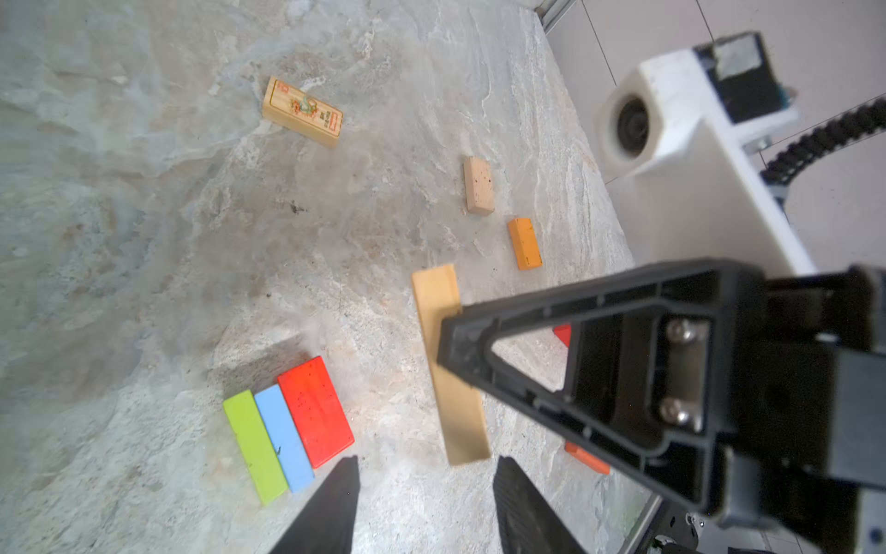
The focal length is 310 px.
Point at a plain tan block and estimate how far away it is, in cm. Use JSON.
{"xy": [478, 176], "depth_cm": 35.3}
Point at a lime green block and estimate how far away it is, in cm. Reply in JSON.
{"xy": [241, 408], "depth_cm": 18.1}
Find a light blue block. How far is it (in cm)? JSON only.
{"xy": [269, 399], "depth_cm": 18.9}
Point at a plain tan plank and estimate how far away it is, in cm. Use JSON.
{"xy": [435, 285], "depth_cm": 10.5}
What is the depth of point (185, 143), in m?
0.223
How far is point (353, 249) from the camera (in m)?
0.271
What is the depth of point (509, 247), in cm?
37.6
